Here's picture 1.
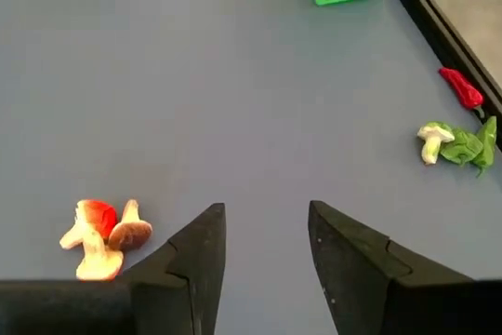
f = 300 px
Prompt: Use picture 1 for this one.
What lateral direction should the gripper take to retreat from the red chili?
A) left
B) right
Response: A)

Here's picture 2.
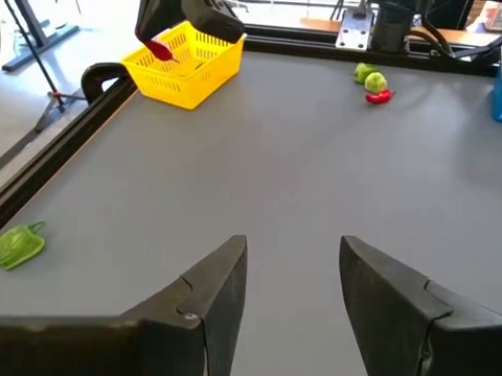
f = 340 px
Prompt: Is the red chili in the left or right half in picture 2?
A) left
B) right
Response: B)

